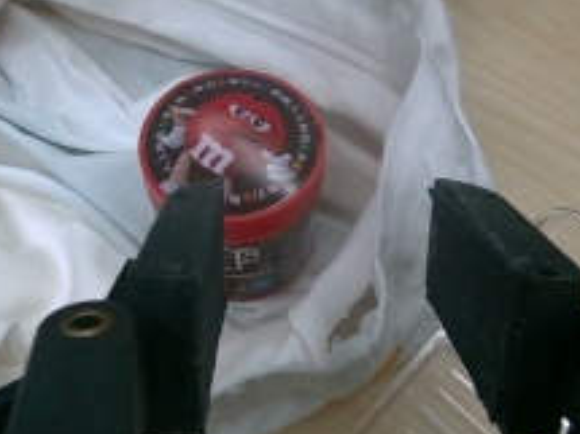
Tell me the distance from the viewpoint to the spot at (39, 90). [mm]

284mm

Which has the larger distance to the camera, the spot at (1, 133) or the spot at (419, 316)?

The spot at (1, 133)

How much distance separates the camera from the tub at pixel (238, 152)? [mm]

193mm

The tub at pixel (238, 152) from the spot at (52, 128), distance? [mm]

117mm

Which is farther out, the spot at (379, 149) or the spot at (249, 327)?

The spot at (379, 149)

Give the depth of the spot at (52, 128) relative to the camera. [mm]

264mm

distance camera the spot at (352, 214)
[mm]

263mm

